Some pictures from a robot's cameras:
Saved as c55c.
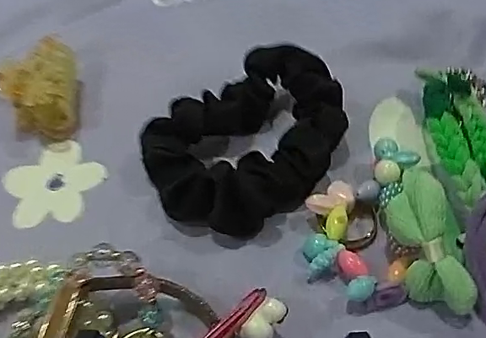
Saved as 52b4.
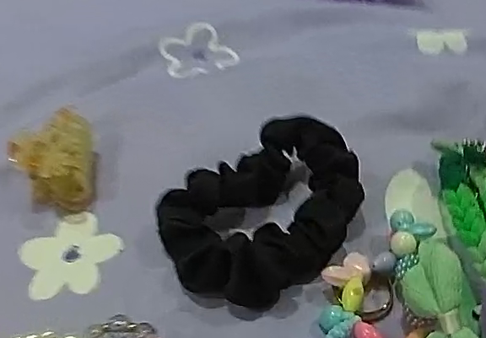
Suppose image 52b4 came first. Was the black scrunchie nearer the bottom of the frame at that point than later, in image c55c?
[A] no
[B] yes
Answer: [B]
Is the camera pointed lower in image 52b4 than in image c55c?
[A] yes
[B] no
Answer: [B]
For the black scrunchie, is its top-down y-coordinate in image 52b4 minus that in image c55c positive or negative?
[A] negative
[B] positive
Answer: [B]
